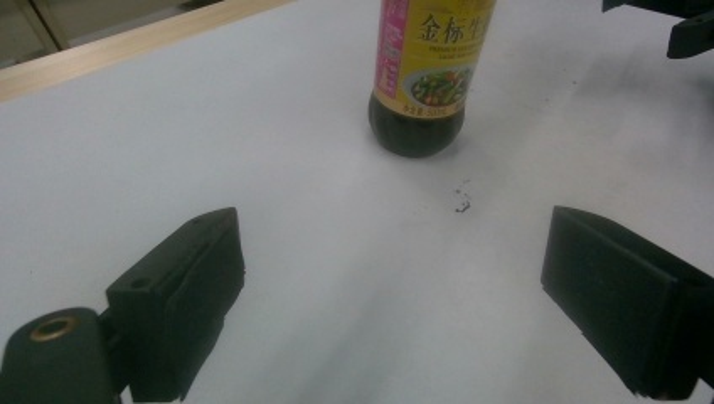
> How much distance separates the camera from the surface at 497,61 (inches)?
It's 13.7 in away.
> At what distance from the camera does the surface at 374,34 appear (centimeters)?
Around 37.4 cm.
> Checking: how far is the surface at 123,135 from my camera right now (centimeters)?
Somewhere near 25.6 cm.
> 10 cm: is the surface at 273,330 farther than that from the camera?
Yes
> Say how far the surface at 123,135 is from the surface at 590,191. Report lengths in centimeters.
32.2 cm
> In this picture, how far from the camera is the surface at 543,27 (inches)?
It's 16.0 in away.
